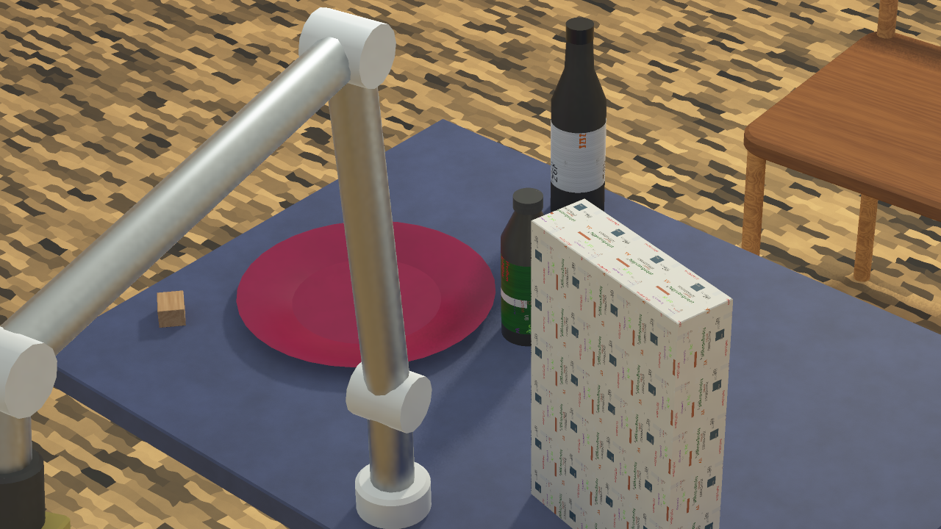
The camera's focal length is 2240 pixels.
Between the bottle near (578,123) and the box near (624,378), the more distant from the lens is the bottle.
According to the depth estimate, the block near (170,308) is 2.30 m from the camera.
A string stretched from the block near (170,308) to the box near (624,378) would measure 0.61 m.
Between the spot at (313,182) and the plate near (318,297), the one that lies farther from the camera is the spot at (313,182).
